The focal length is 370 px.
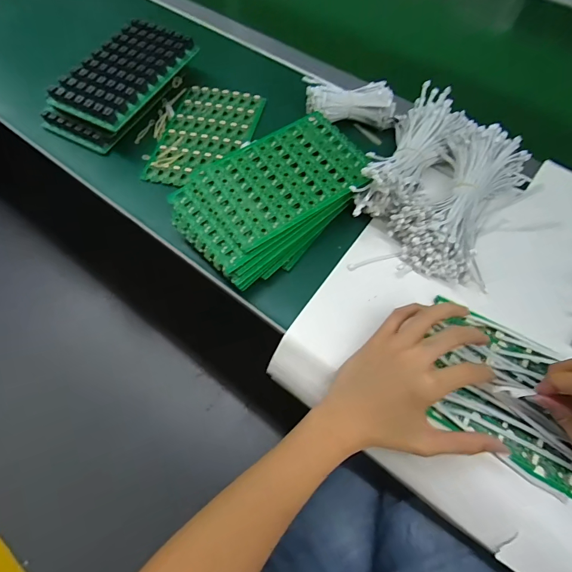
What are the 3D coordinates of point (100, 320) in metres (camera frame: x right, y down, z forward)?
(-0.661, 0.125, 1.310)

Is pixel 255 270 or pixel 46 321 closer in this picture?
pixel 255 270

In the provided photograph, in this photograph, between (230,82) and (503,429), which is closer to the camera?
(503,429)

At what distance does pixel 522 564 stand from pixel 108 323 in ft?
4.28

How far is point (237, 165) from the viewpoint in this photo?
42.0 cm

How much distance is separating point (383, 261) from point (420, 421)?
184mm

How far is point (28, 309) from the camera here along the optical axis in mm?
1258

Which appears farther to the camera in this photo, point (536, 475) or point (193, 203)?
point (193, 203)

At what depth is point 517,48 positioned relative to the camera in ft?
3.18

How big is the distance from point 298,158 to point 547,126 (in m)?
0.92

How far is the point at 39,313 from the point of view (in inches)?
49.80

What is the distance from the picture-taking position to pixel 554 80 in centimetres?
86.7

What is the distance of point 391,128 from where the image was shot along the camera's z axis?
1.616ft

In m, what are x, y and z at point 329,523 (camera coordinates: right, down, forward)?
(0.052, 0.282, 0.436)

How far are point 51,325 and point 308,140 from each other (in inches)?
48.03

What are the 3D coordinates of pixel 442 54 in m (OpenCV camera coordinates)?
(0.515, -0.762, 1.206)

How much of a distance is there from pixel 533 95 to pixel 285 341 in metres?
1.11

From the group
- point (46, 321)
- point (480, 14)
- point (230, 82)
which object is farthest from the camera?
point (46, 321)

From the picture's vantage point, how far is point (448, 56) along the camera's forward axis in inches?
48.02

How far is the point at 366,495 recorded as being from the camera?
0.45 metres

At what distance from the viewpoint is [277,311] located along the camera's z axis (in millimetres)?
404

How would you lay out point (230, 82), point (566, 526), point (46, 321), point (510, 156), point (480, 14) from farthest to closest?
point (46, 321) → point (480, 14) → point (230, 82) → point (510, 156) → point (566, 526)

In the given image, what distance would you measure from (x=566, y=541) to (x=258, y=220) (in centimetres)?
39.1
